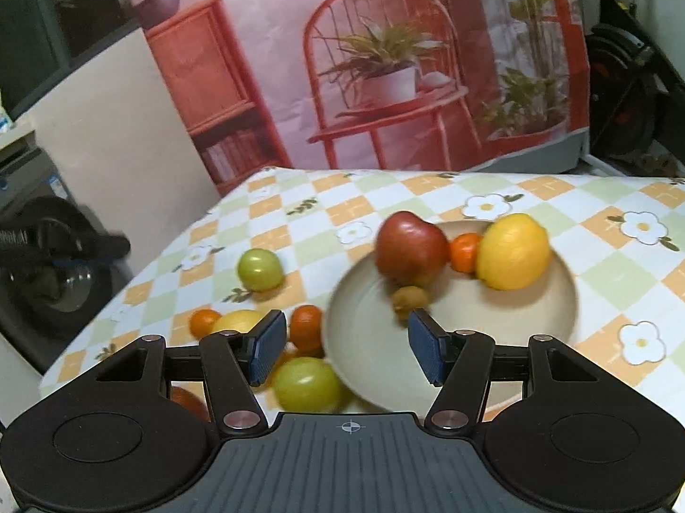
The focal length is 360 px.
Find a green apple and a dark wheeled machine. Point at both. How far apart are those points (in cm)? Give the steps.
Green apple: at (260, 269), depth ≈ 35.0 cm
Dark wheeled machine: at (620, 88), depth ≈ 84.9 cm
Difference in the image plane ≈ 114.1 cm
Depth difference = 84.9 - 35.0 = 49.9 cm
Distance = √(difference in the image plane² + depth difference²) = √(114.1² + 49.9²) = 124.5 cm
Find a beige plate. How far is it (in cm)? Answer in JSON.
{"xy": [543, 319], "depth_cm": 22.8}
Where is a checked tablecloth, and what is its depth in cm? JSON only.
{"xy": [647, 281], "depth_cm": 21.3}
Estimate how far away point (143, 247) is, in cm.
124.9
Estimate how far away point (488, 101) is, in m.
0.92
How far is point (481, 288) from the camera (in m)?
0.28
